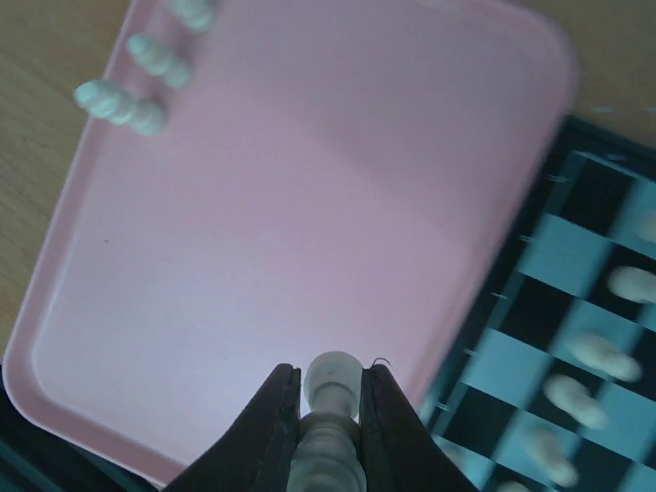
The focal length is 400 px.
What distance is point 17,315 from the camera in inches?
9.39

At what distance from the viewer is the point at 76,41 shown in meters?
0.223

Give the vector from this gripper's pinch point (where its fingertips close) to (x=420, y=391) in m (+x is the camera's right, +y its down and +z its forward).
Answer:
(0.048, 0.043, 0.117)

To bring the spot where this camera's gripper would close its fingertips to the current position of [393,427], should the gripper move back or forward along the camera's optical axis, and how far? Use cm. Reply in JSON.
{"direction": "back", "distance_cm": 3.4}

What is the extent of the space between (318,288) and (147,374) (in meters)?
0.114

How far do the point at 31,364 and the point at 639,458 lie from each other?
337 millimetres

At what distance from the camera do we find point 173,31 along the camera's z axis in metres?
0.215

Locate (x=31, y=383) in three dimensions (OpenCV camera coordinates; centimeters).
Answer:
(-17.7, 8.2, 23.6)

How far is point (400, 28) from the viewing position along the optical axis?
206 mm

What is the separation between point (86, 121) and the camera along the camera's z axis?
0.226 metres

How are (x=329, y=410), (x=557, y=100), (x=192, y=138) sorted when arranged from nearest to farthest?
(x=329, y=410), (x=557, y=100), (x=192, y=138)

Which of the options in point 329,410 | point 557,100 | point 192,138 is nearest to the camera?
point 329,410

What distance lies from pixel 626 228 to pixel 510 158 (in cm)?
6.4

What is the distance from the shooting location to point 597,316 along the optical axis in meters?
0.197

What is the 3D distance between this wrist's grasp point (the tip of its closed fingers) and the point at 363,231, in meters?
0.129

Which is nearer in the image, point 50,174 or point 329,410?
point 329,410

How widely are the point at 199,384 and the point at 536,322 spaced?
0.611ft

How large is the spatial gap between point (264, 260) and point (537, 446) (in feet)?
0.546

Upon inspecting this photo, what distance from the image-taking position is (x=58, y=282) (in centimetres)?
23.2

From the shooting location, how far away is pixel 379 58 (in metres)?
0.208

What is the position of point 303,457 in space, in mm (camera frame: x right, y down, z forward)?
(-5, 41, 77)

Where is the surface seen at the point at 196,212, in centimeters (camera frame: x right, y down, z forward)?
(-7.4, -1.8, 22.3)

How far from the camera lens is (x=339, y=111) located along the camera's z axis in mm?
212

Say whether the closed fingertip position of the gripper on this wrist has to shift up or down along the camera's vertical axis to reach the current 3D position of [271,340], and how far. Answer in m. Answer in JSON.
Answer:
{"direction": "down", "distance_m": 0.020}

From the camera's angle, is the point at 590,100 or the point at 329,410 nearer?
the point at 329,410

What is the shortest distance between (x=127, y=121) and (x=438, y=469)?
204 millimetres

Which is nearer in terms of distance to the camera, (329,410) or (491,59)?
(329,410)
